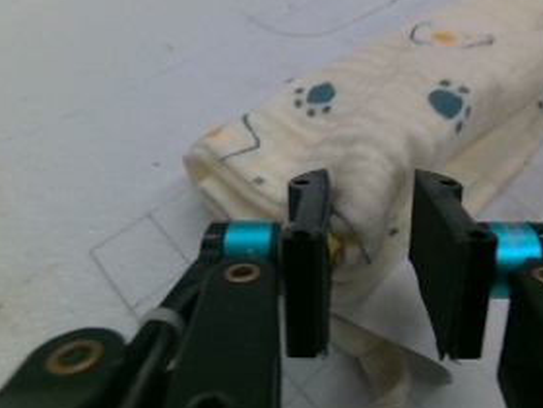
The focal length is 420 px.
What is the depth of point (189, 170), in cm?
11.8
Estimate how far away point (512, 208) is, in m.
0.153
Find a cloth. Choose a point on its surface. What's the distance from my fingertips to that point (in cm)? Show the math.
Where the fingertips would meet: at (368, 210), depth ≈ 11.2 cm
Cloth: at (445, 100), depth ≈ 12.6 cm
Ahead = object depth − fingertip depth = 12.6 − 11.2 = 1.4 cm
Right of the fingertips ≈ 2.5 cm
Down from the fingertips ≈ -3.2 cm
Straight-line distance = √(ahead² + right² + down²) = √(1.4² + 2.5² + (-3.2)²) = 4.3 cm
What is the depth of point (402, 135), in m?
0.110
